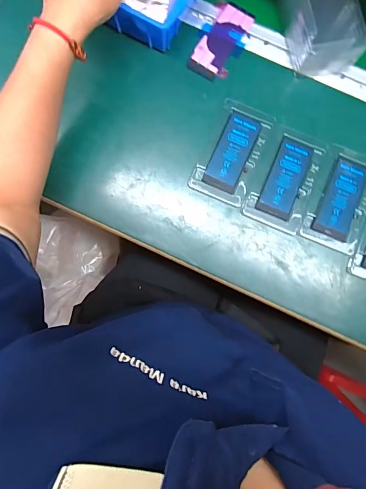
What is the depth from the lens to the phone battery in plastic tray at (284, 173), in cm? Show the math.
Edge pixels: (300, 142), (270, 215)
True size across the view ~ 10.2 cm
Apparent size = sqrt((300 - 270)**2 + (215 - 142)**2) = 79 px
Focal length ~ 350 px
Distance from the camera = focal length * true size / apparent size = 350 * 10.2 / 79 = 45.2 cm
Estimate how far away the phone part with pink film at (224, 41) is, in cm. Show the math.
Edge pixels: (238, 8), (202, 75)
True size across the view ~ 10.5 cm
Apparent size = sqrt((238 - 202)**2 + (75 - 8)**2) = 76 px
Distance from the camera = focal length * true size / apparent size = 350 * 10.5 / 76 = 48.4 cm
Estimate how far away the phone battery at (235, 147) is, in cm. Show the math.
Edge pixels: (248, 115), (216, 188)
True size across the view ~ 10.4 cm
Apparent size = sqrt((248 - 216)**2 + (188 - 115)**2) = 80 px
Distance from the camera = focal length * true size / apparent size = 350 * 10.4 / 80 = 45.5 cm
